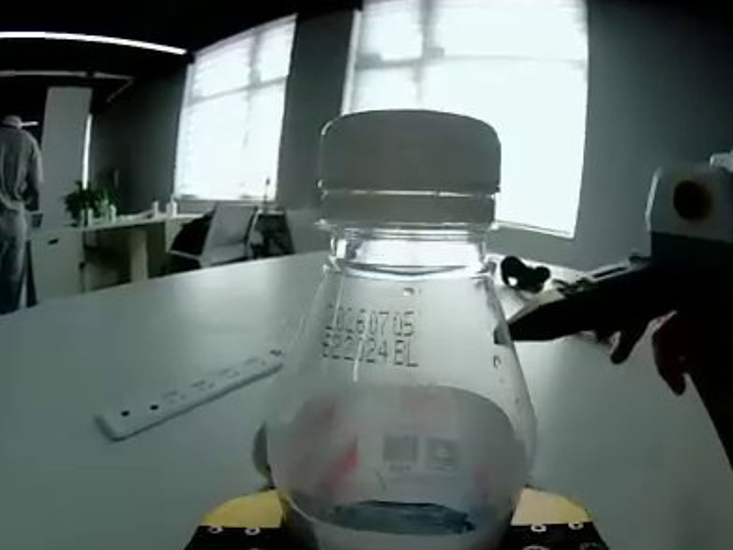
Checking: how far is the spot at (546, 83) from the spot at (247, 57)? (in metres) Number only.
2.844
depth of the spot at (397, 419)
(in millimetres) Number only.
62
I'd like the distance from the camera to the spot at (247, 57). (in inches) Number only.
135.9
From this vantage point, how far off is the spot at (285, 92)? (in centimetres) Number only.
317.7
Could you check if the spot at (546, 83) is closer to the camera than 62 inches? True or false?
false
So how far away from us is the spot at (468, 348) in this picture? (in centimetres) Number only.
6.5
